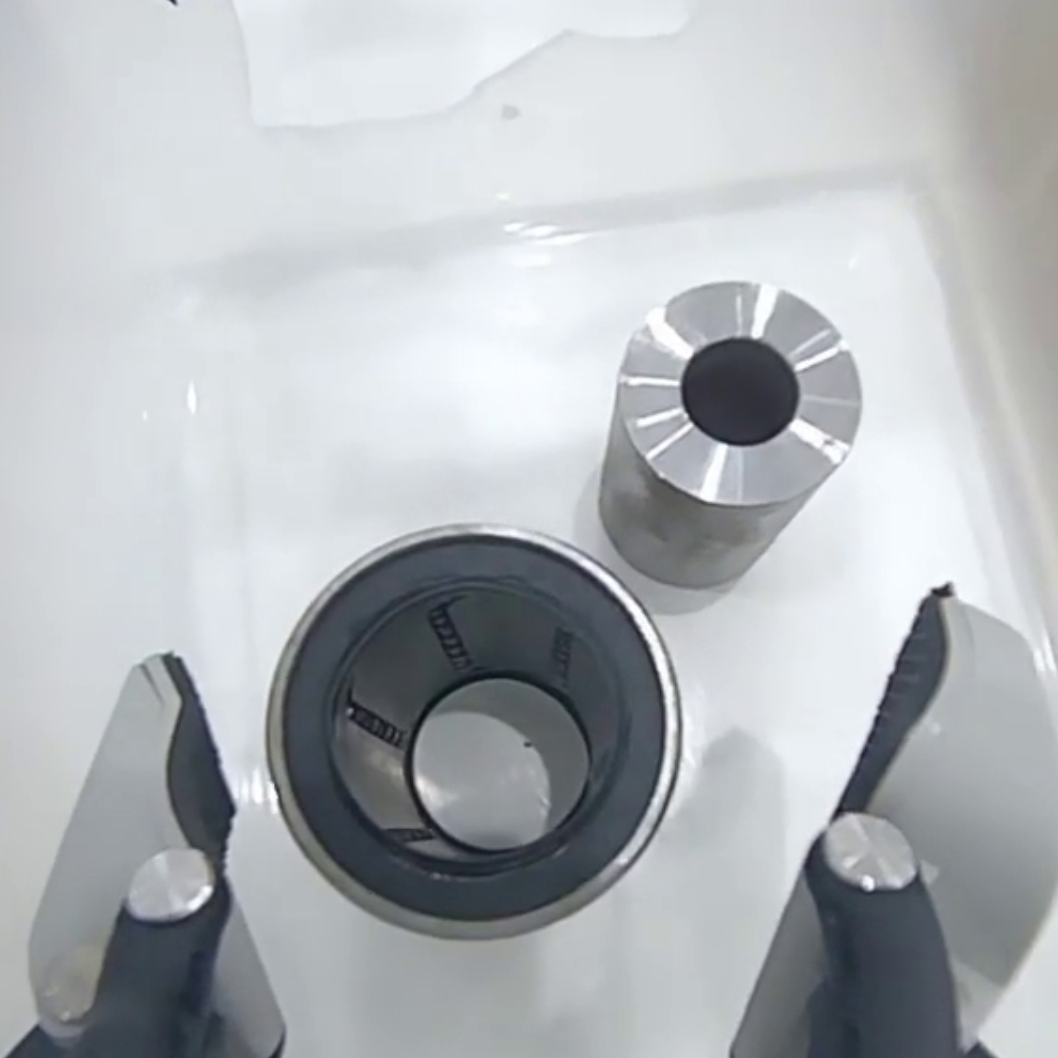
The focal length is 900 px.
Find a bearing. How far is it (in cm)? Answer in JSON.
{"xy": [482, 899], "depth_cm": 10.6}
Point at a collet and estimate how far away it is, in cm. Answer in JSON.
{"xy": [696, 515], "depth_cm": 14.2}
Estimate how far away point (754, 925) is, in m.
0.172
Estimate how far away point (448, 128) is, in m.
0.169
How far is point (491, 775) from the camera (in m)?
0.174
